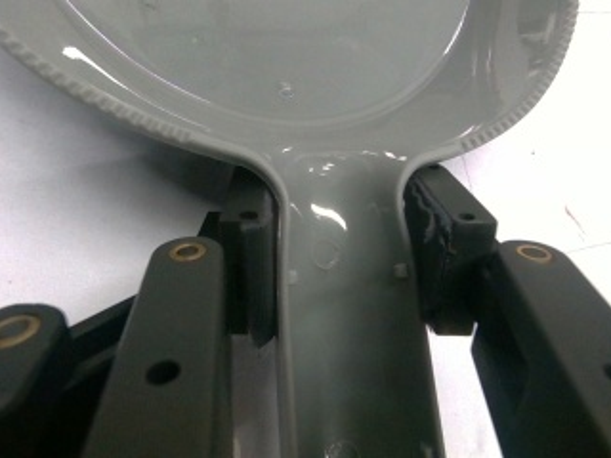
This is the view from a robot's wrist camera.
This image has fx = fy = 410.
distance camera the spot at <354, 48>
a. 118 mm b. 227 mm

a

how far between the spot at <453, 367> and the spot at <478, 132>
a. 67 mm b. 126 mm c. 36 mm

a

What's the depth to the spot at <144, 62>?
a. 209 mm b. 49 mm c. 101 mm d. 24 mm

c

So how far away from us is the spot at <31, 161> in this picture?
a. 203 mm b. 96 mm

b

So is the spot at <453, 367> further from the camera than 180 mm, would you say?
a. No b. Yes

a

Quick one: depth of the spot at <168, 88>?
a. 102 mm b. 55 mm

a

